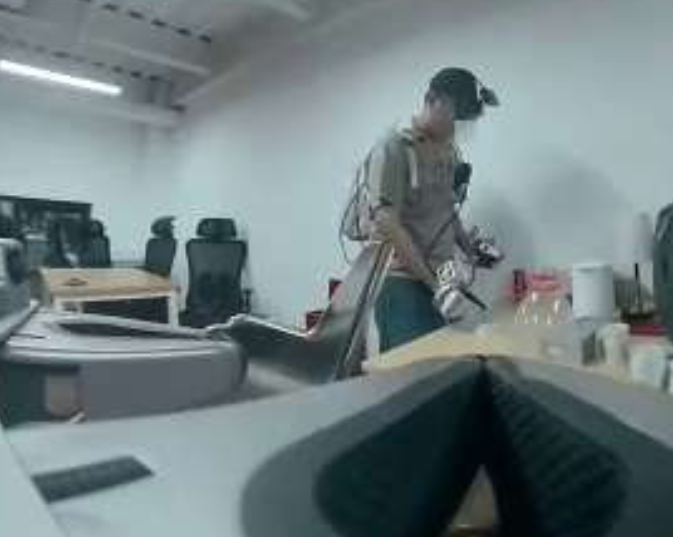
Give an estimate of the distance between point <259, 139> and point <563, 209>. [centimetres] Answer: 237 centimeters
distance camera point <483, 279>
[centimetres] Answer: 177 centimeters
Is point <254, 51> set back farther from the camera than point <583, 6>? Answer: yes
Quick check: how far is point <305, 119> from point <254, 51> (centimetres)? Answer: 90 centimeters
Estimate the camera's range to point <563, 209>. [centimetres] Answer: 144 centimeters
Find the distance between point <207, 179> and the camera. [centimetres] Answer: 369 centimeters
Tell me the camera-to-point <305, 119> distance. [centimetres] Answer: 259 centimeters
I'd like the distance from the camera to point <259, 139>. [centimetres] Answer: 301 centimeters
